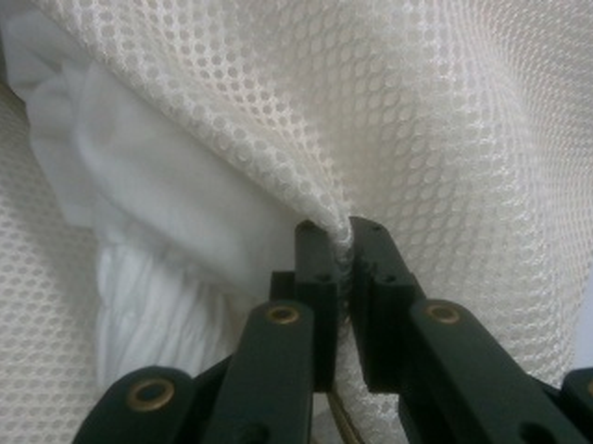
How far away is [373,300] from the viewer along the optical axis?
74mm

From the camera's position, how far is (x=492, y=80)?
104mm

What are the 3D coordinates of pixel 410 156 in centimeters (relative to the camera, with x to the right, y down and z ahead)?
(2.8, -1.6, 9.8)

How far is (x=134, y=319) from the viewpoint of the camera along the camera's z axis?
0.348ft

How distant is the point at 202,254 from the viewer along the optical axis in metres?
0.108

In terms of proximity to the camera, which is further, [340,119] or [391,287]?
[340,119]

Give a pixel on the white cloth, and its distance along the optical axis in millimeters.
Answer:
(158, 222), 104 millimeters

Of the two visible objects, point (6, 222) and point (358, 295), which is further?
point (6, 222)

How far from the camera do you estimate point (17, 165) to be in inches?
5.59

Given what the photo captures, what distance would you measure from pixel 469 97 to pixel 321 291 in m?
0.067

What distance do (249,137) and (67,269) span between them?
81mm

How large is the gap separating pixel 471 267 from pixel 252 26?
7.9 centimetres

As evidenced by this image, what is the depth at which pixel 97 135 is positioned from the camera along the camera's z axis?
10.3cm

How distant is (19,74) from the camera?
0.137m

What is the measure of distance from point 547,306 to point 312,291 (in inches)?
2.58

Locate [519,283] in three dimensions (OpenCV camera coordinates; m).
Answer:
(0.056, 0.015, 0.099)

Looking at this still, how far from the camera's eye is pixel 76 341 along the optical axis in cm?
11.6
